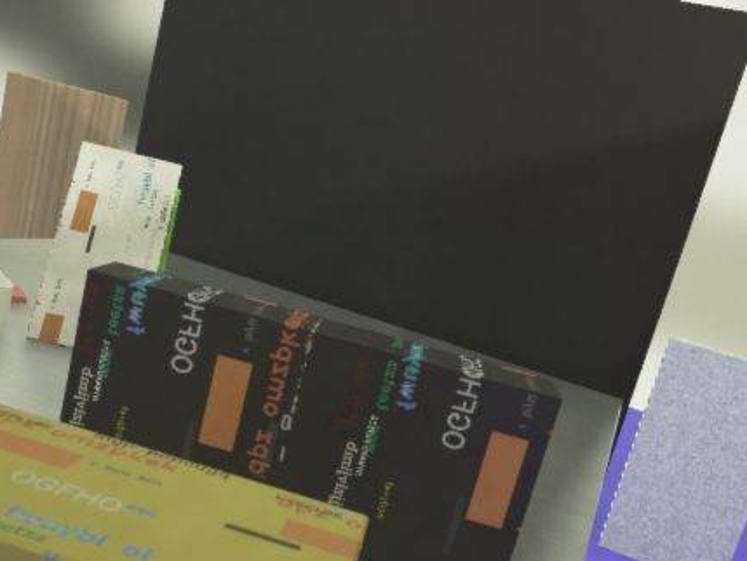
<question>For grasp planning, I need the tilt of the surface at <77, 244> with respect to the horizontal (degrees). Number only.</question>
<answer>55</answer>
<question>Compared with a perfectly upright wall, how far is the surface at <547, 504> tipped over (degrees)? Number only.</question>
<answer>90</answer>
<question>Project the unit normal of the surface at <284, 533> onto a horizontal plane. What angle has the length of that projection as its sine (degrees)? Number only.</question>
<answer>0</answer>
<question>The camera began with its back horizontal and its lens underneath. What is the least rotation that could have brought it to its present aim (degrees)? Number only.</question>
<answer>82</answer>
